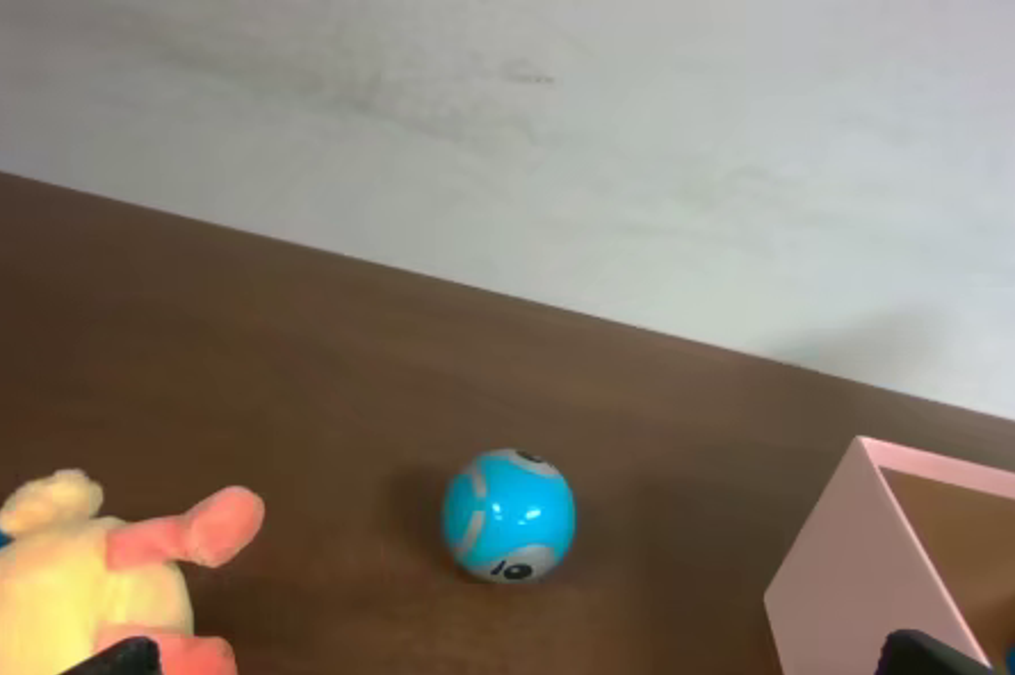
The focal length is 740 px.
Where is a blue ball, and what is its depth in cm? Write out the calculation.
Position in the image: (509, 521)
Edges: (508, 450), (508, 582)
Span in the image = 582 - 450 = 132 px
Real span ~ 5.7 cm
Depth = focal length * real span / span in the image = 740 * 5.7 / 132 = 32.0 cm
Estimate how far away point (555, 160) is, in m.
0.564
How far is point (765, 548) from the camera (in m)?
0.412
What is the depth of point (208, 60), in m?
0.540
